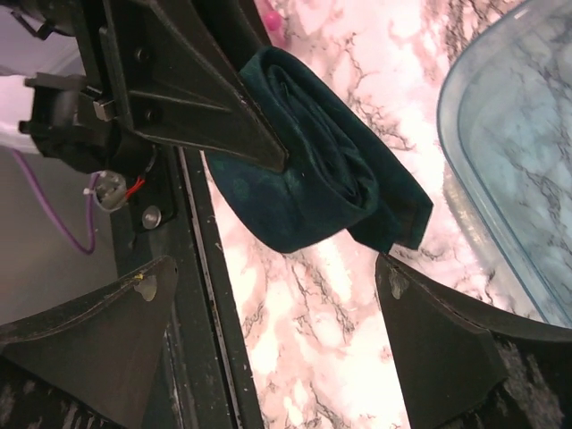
Tell me: the spot at (357, 94) or the spot at (437, 184), which is nearer the camera?
Answer: the spot at (437, 184)
How far from the spot at (217, 259) is the spot at (178, 398)? (in millimetres)
Answer: 159 millimetres
What's nearer the camera in this picture, the spot at (178, 398) or the spot at (30, 403)?
Answer: the spot at (30, 403)
